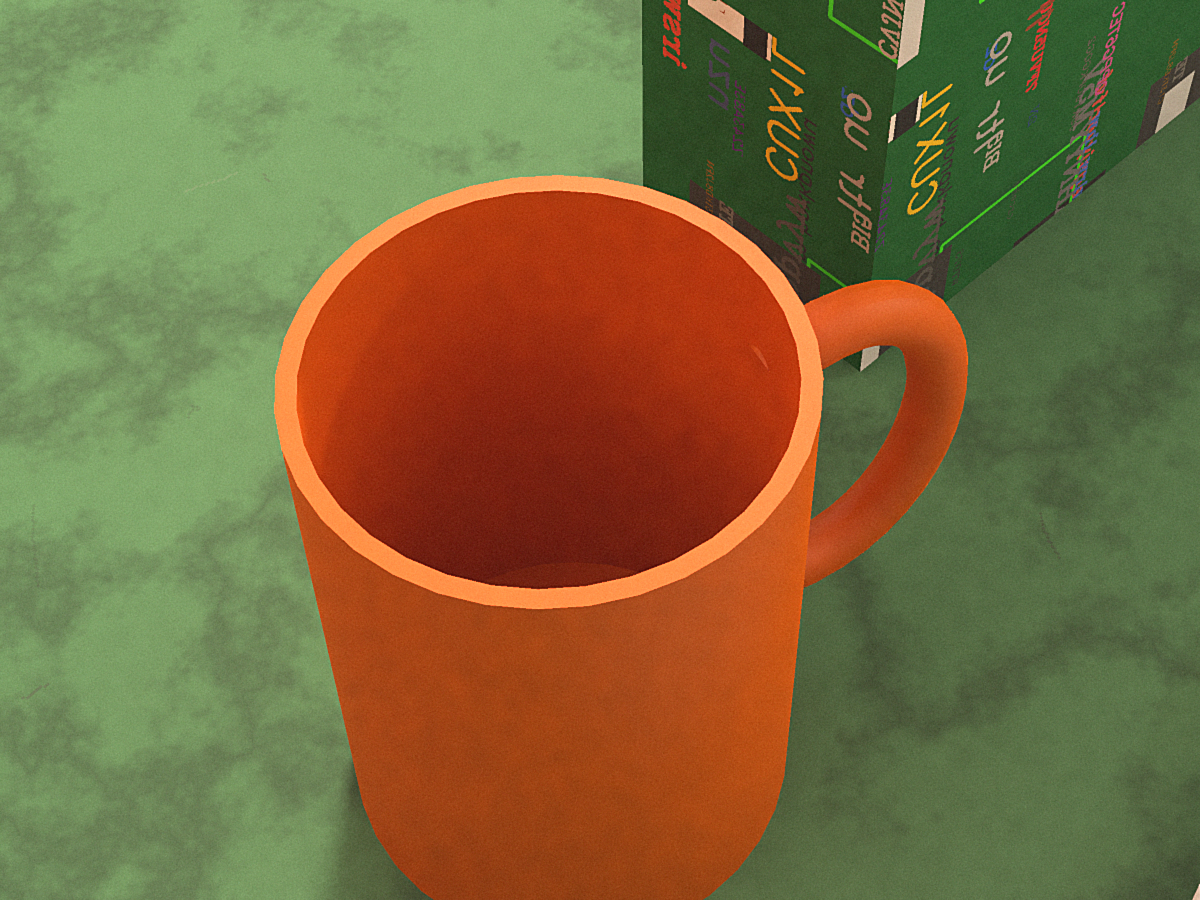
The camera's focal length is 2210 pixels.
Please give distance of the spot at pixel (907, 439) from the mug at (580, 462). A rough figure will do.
2 in.
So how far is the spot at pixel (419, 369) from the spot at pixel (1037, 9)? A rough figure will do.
5 in.
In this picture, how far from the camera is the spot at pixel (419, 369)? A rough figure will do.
14 in.
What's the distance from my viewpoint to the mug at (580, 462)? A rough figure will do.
15 in.
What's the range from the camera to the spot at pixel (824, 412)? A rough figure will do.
17 in.
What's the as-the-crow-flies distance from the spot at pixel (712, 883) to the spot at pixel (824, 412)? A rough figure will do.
4 in.
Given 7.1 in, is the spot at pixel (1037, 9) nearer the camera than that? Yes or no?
No.
